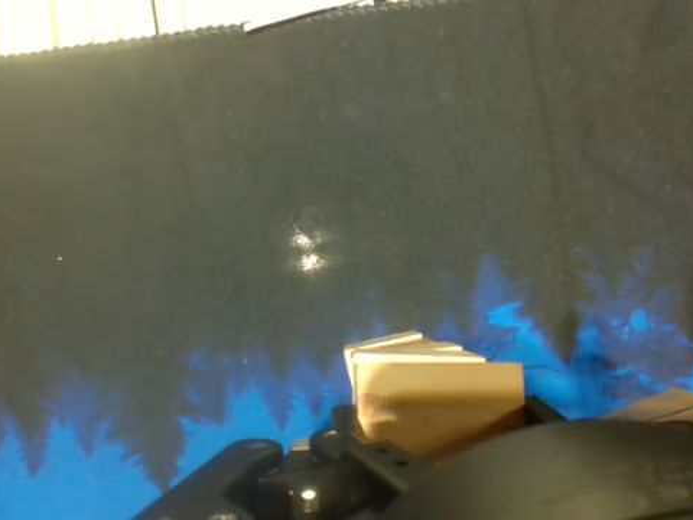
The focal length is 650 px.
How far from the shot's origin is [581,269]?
44.9 centimetres

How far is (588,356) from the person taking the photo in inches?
17.52

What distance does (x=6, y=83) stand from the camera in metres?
0.453

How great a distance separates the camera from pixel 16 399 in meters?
0.438

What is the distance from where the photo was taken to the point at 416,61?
45.7 cm

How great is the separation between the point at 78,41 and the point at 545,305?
1.219ft

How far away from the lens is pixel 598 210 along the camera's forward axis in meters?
0.452

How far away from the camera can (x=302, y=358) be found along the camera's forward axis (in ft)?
1.452

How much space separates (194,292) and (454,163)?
0.655ft

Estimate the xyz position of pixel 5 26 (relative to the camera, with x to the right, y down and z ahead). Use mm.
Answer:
(-241, -164, 455)

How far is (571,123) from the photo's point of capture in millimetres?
456

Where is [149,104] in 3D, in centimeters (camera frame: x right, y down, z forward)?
(-13.8, -10.8, 45.3)

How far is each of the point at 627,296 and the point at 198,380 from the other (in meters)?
0.295

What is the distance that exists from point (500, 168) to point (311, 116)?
13.5 centimetres

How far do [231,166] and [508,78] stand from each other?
0.661 feet

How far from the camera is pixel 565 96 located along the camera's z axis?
0.457 meters

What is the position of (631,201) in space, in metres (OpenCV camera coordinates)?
(0.194, -0.040, 0.452)

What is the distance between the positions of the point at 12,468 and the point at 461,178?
14.29 inches
